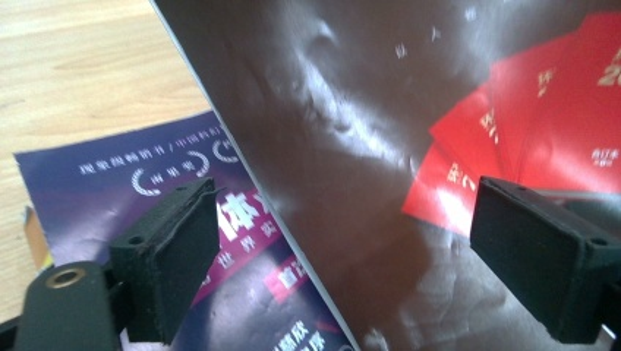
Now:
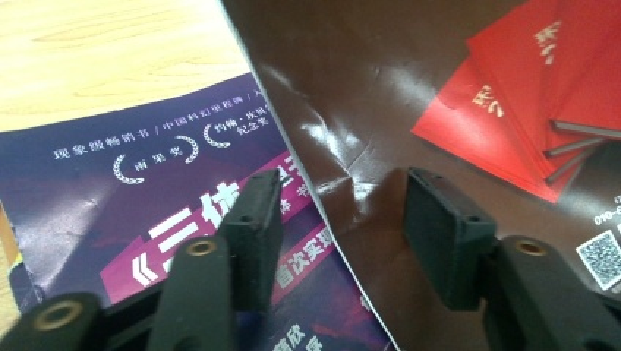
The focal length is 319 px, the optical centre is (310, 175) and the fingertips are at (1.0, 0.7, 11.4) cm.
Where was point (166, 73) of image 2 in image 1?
[175, 96]
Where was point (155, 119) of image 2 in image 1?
[169, 137]
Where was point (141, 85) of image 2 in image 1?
[152, 107]
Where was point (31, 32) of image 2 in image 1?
[53, 61]
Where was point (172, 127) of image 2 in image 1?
[184, 145]
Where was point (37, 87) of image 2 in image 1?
[58, 110]
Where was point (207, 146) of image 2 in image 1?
[216, 161]
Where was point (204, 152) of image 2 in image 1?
[214, 167]
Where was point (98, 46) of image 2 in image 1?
[114, 72]
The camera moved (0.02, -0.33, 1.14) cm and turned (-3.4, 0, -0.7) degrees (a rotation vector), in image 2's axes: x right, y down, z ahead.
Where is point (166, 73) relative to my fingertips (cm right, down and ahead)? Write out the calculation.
Same point in image 1: (175, 96)
Lens distortion: small
Corrected for the turn = (175, 96) rotated by (3.4, 0, 0.7) degrees = (174, 74)
Parallax in x = 174 - 166 = 8 px, too small to triangulate
Depth ≈ 19.1 cm
Right of the camera = (x - centre x) × depth / focal length = (166 - 310) × 19.1 / 319 = -8.6 cm
Down from the camera = (y - centre y) × depth / focal length = (73 - 175) × 19.1 / 319 = -6.1 cm
Offset = (right, down, depth) - fingertips = (-8.6, -6.1, 19.1) - (1.0, 0.7, 11.4) = (-9.6, -6.8, 7.7) cm
Between the fingers? no
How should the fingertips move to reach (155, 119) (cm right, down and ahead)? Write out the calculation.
Same point in image 1: (169, 137)
Lens distortion: small
Corrected for the turn = (169, 137) rotated by (3.4, 0, 0.7) degrees = (168, 116)
Parallax in x = 168 - 155 = 13 px
Pixels from centre = 168 - 310 = -142 px
Depth = (focal length × move right - pixels from centre × move ahead) / parallax = (319 × 0.02 - (-142) × 1.14) / 13 = (6.38 - (-161.88)) / 13 = 168.26 / 13 = 12.9 cm
Right of the camera = (x - centre x) × depth / focal length = (155 - 310) × 12.9 / 319 = -6.3 cm
Down from the camera = (y - centre y) × depth / focal length = (119 - 175) × 12.9 / 319 = -2.3 cm
Offset = (right, down, depth) - fingertips = (-6.3, -2.3, 12.9) - (1.0, 0.7, 11.4) = (-7.3, -3.0, 1.5) cm
Between the fingers? no
